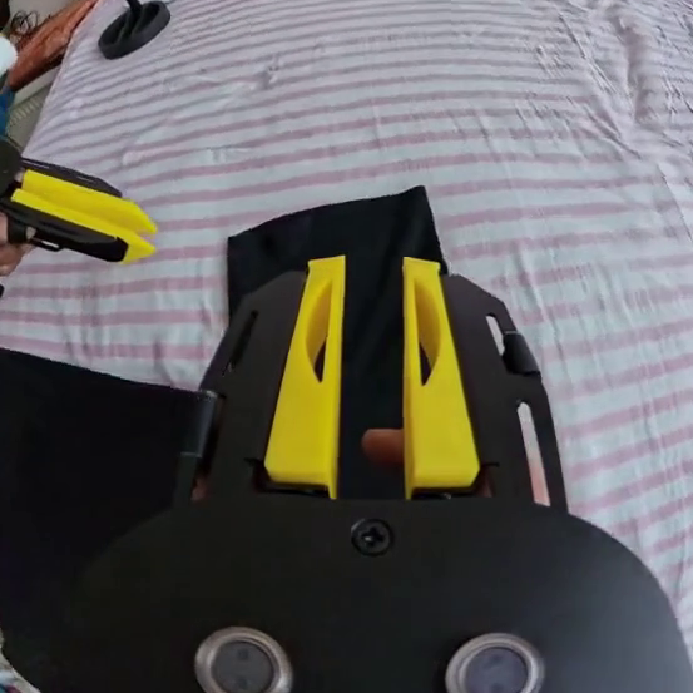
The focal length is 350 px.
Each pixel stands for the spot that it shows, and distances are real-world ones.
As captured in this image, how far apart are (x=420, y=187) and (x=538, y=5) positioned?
0.538 meters

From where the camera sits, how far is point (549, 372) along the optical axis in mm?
317

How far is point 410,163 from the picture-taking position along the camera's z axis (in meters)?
0.372

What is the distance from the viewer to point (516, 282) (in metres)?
0.335

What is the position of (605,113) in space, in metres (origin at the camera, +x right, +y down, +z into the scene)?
(0.384, -0.322, 0.344)

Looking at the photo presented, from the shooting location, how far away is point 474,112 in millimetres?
371

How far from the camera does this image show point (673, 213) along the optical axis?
1.014 ft

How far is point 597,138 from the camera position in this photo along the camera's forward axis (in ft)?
1.122

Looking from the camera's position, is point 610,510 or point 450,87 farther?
point 450,87

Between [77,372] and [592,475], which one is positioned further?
[77,372]

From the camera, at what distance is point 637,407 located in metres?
0.294

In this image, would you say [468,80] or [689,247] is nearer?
[689,247]

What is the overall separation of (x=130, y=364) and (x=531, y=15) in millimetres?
864

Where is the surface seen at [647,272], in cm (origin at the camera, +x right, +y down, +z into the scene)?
(35.0, -6.7, 30.9)

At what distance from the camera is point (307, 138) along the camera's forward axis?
39.6 cm

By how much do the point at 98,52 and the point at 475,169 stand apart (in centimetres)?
93.6

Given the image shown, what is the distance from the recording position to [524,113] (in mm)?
361

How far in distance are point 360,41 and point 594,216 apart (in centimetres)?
44.7

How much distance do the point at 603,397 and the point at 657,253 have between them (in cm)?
19.5

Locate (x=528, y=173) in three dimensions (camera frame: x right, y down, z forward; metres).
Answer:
(0.220, -0.200, 0.349)

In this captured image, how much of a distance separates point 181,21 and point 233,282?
67.2 cm
